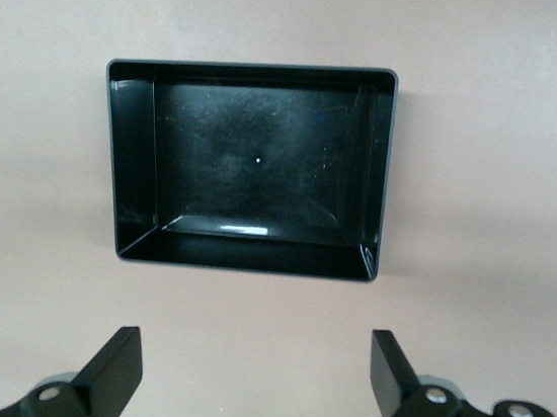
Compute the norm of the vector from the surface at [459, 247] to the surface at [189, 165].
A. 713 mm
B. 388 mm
B
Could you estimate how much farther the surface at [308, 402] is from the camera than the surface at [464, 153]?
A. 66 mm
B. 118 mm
B
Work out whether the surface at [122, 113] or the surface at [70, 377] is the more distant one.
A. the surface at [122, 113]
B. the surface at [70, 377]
B
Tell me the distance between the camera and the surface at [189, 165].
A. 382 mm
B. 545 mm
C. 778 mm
B
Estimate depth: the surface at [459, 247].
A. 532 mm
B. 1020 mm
A
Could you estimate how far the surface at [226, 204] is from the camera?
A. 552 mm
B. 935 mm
A
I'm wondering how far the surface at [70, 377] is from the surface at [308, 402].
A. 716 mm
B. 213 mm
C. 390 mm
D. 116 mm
C
